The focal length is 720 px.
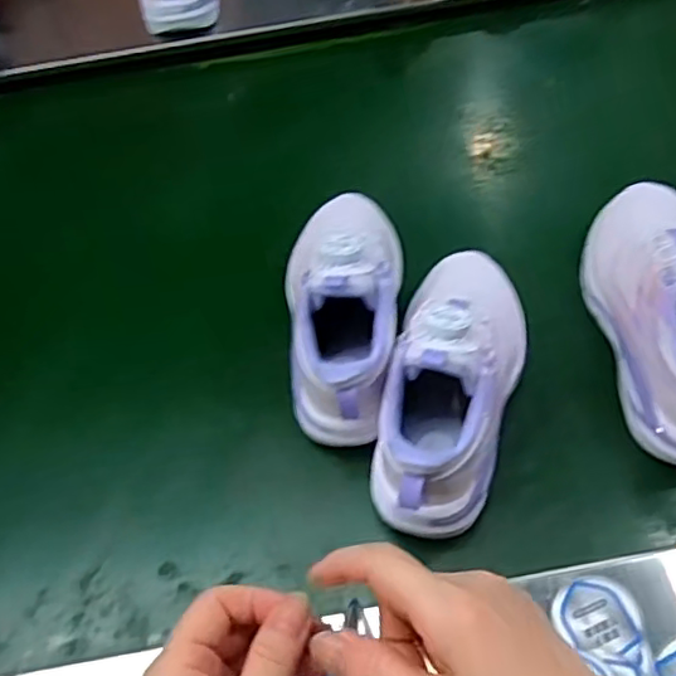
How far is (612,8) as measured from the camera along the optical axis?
28.64 inches

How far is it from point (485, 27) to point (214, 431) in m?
0.493

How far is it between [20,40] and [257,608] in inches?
29.49

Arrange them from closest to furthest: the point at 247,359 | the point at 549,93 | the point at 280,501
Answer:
the point at 280,501 < the point at 247,359 < the point at 549,93

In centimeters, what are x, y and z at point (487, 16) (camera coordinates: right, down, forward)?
(15.2, -32.5, 72.3)

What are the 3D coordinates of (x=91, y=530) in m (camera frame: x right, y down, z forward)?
(-0.166, 0.129, 0.488)

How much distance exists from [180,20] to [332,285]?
399 mm

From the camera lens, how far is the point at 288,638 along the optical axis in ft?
1.004

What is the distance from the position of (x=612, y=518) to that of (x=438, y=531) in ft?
0.386

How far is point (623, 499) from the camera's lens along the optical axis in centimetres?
46.7

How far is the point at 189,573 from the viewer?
18.34 inches

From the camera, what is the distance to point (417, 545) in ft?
1.516

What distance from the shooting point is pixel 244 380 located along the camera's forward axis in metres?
0.560

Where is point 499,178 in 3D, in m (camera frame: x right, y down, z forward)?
(0.171, -0.169, 0.758)

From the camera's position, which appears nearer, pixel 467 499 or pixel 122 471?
pixel 467 499

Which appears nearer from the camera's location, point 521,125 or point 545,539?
point 545,539

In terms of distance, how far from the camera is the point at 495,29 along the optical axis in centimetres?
72.6

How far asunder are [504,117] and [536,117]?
37 millimetres

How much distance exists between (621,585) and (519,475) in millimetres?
92

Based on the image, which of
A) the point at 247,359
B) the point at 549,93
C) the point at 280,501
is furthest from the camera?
the point at 549,93

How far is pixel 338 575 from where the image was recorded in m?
0.314

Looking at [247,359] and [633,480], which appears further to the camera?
[247,359]

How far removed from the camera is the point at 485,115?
0.742m
